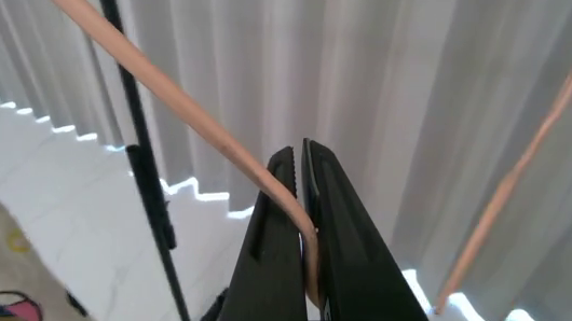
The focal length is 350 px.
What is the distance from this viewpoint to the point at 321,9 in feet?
2.997

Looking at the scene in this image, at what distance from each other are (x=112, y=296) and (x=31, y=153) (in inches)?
42.76

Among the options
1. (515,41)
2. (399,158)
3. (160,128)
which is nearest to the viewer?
(515,41)

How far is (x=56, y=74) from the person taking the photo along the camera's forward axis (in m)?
1.708

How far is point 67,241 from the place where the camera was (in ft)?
4.534

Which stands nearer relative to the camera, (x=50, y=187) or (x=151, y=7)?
(x=151, y=7)

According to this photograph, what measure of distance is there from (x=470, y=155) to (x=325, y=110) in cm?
42.0

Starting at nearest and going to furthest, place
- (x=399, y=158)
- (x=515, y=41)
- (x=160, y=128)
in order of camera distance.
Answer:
(x=515, y=41) < (x=399, y=158) < (x=160, y=128)

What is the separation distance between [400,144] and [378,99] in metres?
0.151

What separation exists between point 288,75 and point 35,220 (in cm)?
127.4

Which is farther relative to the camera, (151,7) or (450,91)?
(151,7)

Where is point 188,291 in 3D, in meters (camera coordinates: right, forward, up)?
(-0.354, 1.246, -0.474)

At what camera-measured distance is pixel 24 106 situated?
2.087m

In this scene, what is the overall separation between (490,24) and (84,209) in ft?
5.277

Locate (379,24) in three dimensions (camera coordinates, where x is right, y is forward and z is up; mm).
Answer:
(226, 866, 332)

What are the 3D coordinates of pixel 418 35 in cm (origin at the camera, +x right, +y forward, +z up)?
(30.9, 84.0, 29.6)

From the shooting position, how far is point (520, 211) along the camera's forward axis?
976mm

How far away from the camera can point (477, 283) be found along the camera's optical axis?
119.3cm

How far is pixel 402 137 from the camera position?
3.358 ft

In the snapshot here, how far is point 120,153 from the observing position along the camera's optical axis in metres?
1.791

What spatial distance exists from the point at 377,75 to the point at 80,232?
1.310 metres

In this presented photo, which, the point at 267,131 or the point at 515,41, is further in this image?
the point at 267,131

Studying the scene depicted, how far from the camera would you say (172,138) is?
1.512 m
